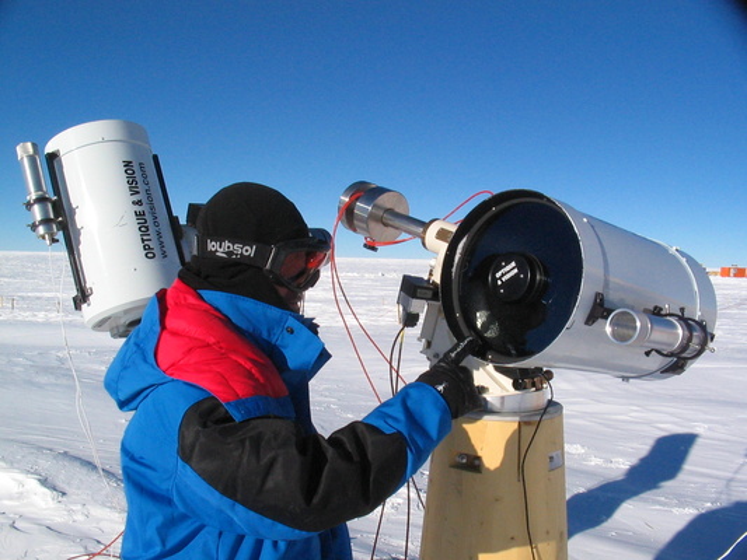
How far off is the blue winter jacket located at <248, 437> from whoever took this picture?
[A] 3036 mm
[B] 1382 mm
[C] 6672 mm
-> [B] 1382 mm
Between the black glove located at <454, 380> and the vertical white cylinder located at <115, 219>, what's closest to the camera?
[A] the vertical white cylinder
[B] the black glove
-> [B] the black glove
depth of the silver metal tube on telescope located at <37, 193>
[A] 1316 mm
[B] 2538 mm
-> [B] 2538 mm
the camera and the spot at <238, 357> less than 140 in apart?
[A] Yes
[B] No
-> [A] Yes
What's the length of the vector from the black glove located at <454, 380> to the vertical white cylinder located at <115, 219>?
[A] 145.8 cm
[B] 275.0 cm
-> [A] 145.8 cm
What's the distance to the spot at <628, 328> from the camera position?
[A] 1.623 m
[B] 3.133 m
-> [A] 1.623 m
